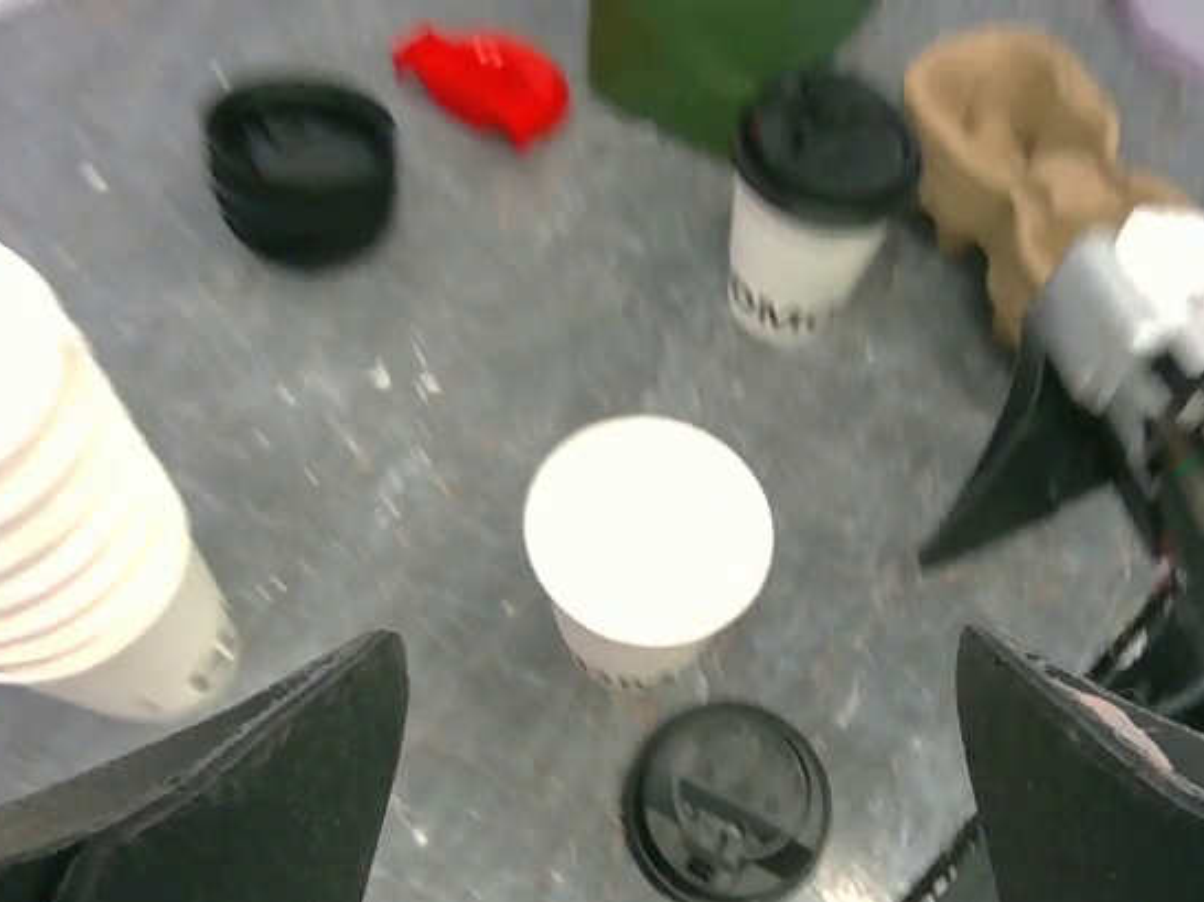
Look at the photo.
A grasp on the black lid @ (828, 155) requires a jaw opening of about three inches.
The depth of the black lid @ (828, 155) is seventeen inches.
